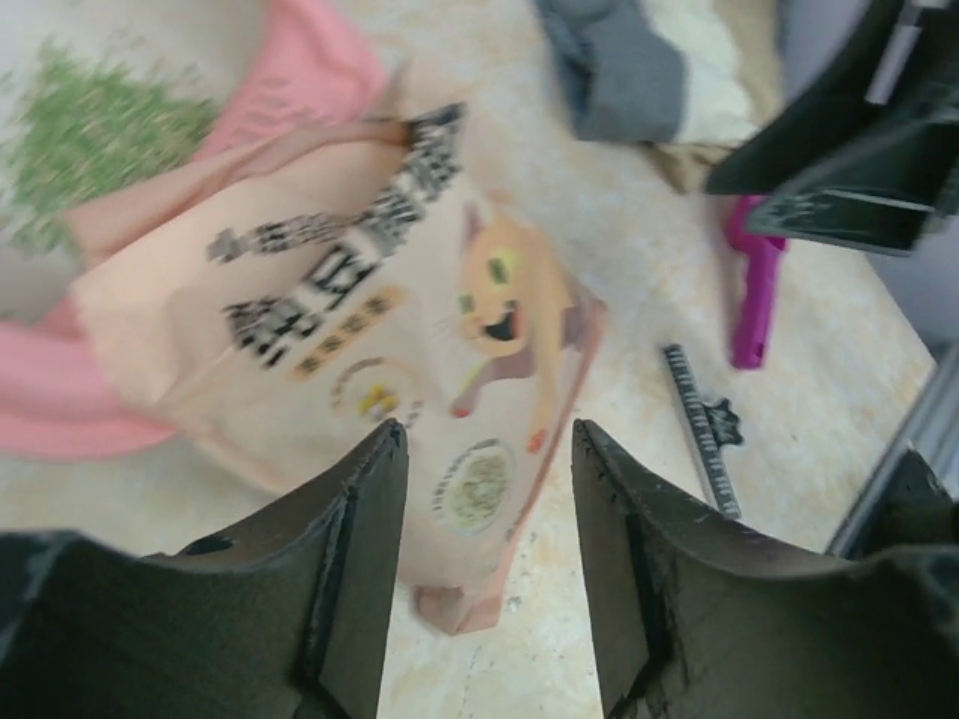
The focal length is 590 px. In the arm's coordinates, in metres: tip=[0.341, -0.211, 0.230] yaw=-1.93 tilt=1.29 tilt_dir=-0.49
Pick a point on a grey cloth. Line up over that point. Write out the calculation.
Grey cloth: pixel (621, 74)
Spot straight below the gripper: (341, 526)
Error right in the picture ≈ 0.181 m
Error up in the picture ≈ 0.361 m
Picture right, in the arm's axes = (cos(yaw), sin(yaw)) = (cos(-1.93), sin(-1.93)) = (-0.352, -0.936)
Picture up, in the arm's axes = (-sin(yaw), cos(yaw)) = (0.936, -0.352)
Move = error right * picture right + error up * picture up = 0.181 * (-0.352, -0.936) + 0.361 * (0.936, -0.352) = (0.274, -0.296) m
Target = tip + move = (0.341, -0.211) + (0.274, -0.296) = (0.615, -0.507) m
Length of the move = sqrt(0.274^2 + (-0.296)^2) = 0.403 m
Lined up before the move (within 0.02 m)? 0.403 >= 0.02, so no
